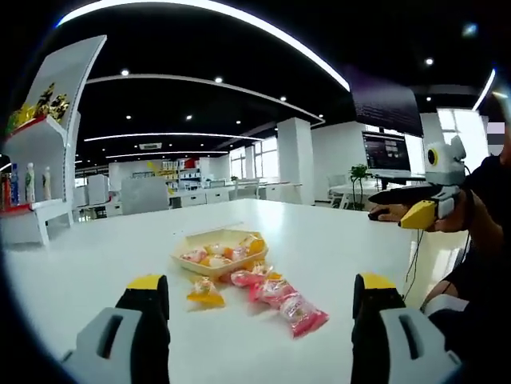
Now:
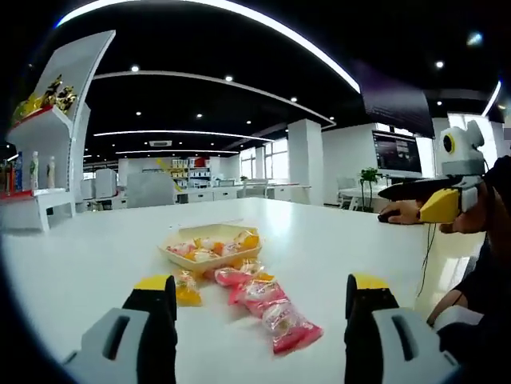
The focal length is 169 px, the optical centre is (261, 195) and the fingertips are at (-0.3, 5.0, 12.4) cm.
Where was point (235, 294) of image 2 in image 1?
[254, 293]
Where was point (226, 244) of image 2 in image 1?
[235, 249]
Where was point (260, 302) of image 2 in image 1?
[277, 296]
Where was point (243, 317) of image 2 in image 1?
[263, 311]
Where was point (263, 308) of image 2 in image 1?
[281, 301]
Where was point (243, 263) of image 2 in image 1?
[254, 265]
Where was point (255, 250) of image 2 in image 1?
[262, 252]
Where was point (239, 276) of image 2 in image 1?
[254, 277]
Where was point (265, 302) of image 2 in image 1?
[282, 296]
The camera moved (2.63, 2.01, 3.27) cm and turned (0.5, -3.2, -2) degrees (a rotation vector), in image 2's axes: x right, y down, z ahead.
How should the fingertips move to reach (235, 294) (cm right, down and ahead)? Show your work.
In image 1: (254, 293)
Lens distortion: too large to triangulate
Depth by eye: about 16.5 cm
Right of the camera: about -2.9 cm
Down from the camera: about 11.2 cm
From the fingertips = (right, down, depth) - fingertips = (-2.9, 11.2, 16.5) - (-0.3, 5.0, 12.4) = (-2.6, 6.2, 4.1) cm
Would the fingertips close on that exact spot? no
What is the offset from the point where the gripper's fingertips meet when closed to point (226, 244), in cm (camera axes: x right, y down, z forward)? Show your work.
In image 1: (235, 249)
Lens distortion: small
Without the rotation = (235, 249) rotated by (-0.5, 3.2, 2) degrees = (243, 249)
Parallax in x = 243 - 226 = 17 px
Pixels from centre = 243 - 261 = -18 px
Depth = (focal length * move right - pixels from centre * move ahead) / parallax = (169 * 2.63 - (-18) * 3.27) / 17 = (444.47 - (-58.86)) / 17 = 503.33 / 17 = 29.6 cm
Right of the camera: about -6.3 cm
Down from the camera: about 9.0 cm
From the fingertips = (right, down, depth) - fingertips = (-6.3, 9.0, 29.6) - (-0.3, 5.0, 12.4) = (-6.0, 4.0, 17.2) cm
Would the fingertips close on that exact spot? no
